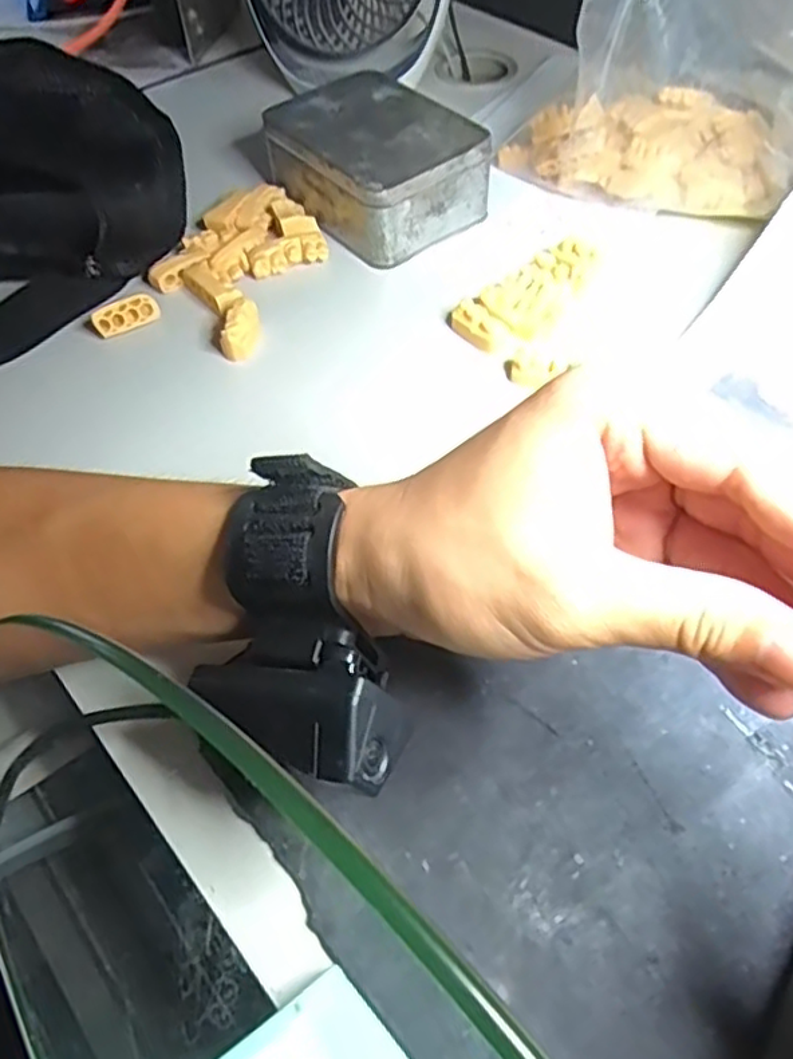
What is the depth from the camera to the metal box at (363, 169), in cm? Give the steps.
Edges: (268, 158), (491, 158)
Physical span across the view ≈ 13.9 cm
Span in pixels = 491 − 268 = 223 px
Focal length ≈ 760 px
Depth = focal length × physical span ÷ span in pixels = 760 × 13.9 ÷ 223 = 47.4 cm
